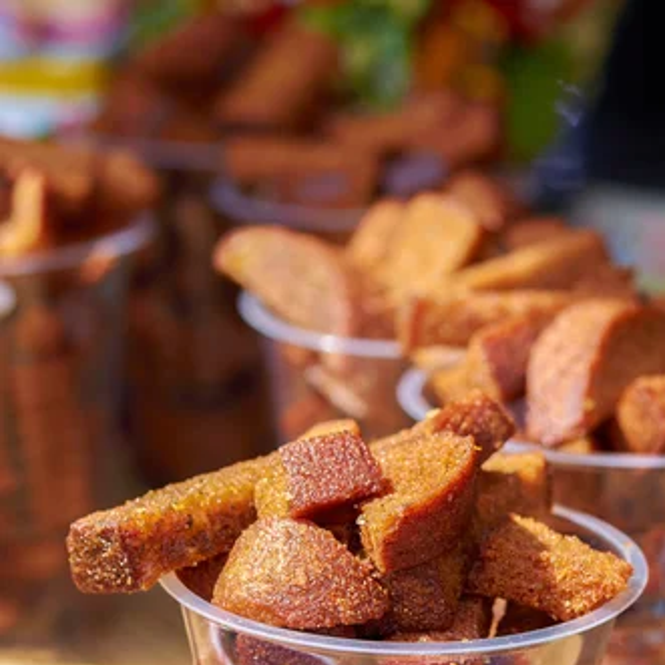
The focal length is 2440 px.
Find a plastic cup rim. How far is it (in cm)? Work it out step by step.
Position in the image: (442, 647)
Opposite edges: (185, 607), (643, 587)
Span in pixels = √((643 − 185)² + (607 − 587)²) = 458 px
Physical span ≈ 7.2 cm
Depth = focal length × physical span / span in pixels = 2440 × 7.2 / 458 = 38.4 cm
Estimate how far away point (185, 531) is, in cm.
37.7
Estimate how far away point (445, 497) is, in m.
0.370
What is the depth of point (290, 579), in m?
0.364
